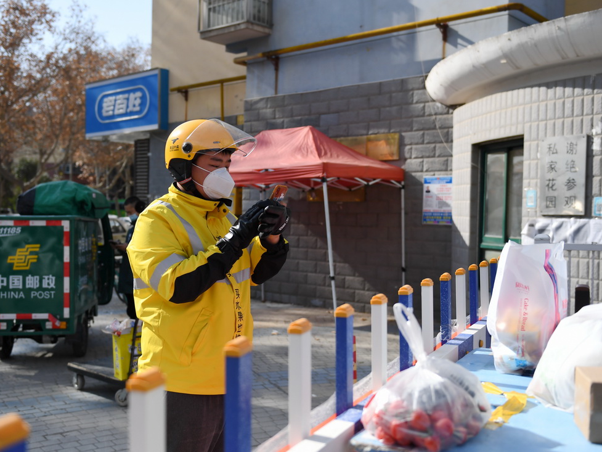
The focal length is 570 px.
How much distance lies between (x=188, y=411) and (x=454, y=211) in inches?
255

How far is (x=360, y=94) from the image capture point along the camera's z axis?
30.8 feet

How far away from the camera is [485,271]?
3467 mm

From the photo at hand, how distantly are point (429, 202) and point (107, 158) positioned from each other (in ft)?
80.4

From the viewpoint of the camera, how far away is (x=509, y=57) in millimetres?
6376

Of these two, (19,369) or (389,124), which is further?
(389,124)

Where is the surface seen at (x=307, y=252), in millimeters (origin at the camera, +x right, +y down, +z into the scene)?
(121, 474, 10166)

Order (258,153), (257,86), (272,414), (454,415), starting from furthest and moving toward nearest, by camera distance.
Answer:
(257,86) > (258,153) > (272,414) > (454,415)

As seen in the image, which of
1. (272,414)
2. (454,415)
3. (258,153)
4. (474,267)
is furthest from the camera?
(258,153)

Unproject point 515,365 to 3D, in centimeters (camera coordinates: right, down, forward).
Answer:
(89, 58, 236)

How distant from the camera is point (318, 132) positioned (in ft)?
29.6

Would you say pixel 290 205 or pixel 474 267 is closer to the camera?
pixel 474 267

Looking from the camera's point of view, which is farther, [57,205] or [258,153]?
[258,153]

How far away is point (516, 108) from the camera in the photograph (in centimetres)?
669

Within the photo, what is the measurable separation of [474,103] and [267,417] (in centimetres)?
486

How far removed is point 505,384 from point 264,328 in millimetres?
6401

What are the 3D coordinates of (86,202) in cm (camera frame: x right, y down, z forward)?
(-267, -29, 705)

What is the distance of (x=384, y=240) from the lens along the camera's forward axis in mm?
9265

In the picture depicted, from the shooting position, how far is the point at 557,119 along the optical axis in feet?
20.4

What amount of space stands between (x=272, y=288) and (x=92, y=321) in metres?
3.66

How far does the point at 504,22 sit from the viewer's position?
779cm

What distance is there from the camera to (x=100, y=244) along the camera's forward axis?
7.71 m

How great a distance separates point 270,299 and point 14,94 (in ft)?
45.9
